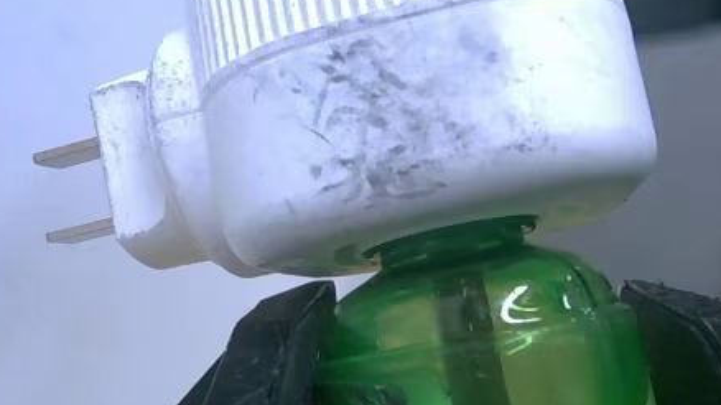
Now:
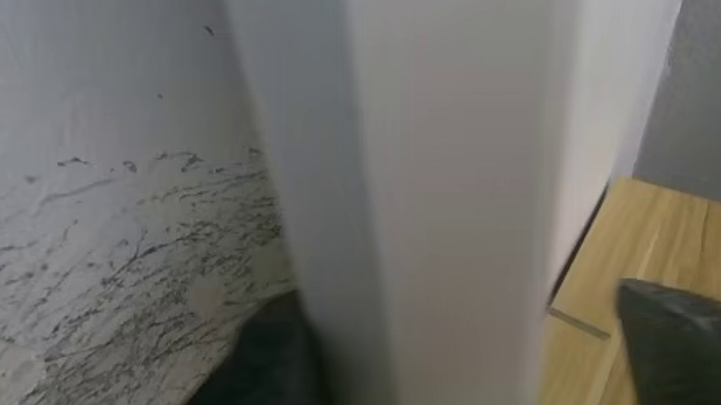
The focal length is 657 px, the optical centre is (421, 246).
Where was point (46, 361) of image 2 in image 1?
out of view
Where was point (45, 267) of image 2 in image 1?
out of view
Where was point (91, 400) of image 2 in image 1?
out of view
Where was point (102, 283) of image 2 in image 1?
out of view
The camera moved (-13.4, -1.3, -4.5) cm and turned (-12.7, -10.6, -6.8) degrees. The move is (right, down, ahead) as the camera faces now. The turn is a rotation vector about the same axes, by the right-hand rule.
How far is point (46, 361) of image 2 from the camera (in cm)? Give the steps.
Same point in image 1: out of view, so can't triangulate
Estimated depth ≈ 8.7 cm
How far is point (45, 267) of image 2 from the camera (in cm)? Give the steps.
Same point in image 1: out of view, so can't triangulate
Estimated depth ≈ 8.1 cm
